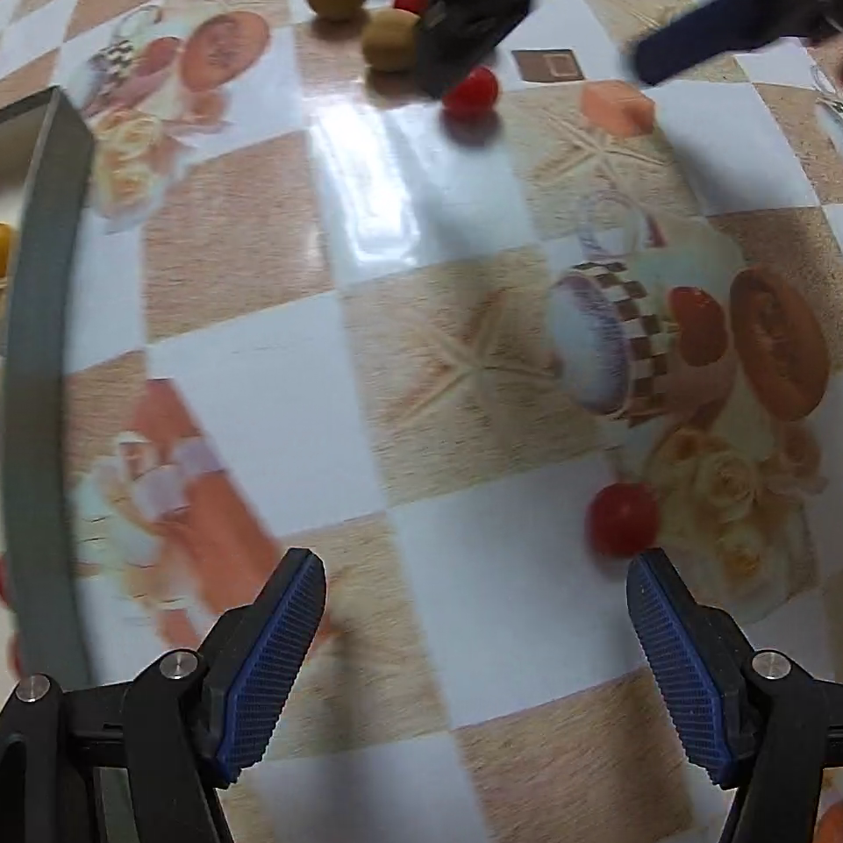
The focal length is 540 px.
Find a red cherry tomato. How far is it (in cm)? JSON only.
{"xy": [624, 514], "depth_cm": 13.4}
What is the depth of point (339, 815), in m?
0.127
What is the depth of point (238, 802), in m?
0.124
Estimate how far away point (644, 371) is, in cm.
15.7
